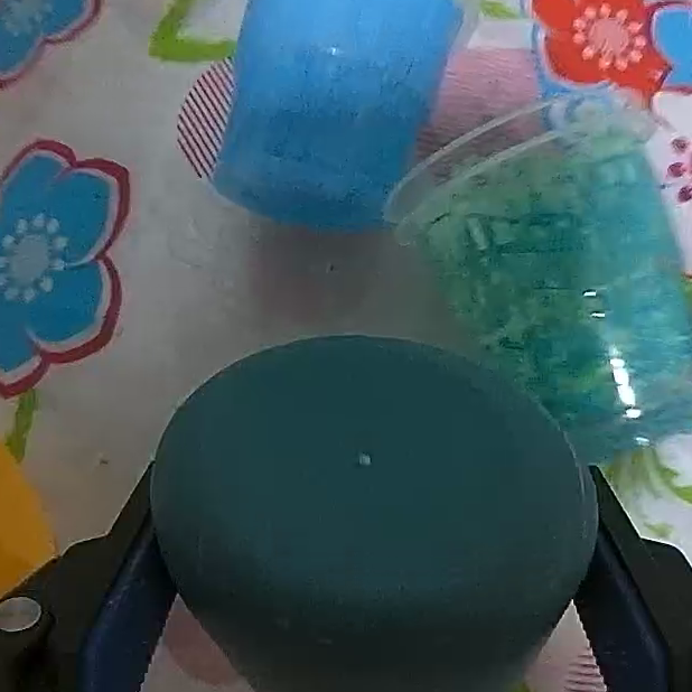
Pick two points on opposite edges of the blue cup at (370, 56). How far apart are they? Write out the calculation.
Physical span ≈ 6.2 cm
Endpoints: (237, 38), (449, 67)
Span in the image = √((449 − 237)² + (67 − 38)²) = 214 px
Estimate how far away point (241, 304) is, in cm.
21.8
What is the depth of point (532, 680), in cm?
17.8
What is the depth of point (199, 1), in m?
0.256
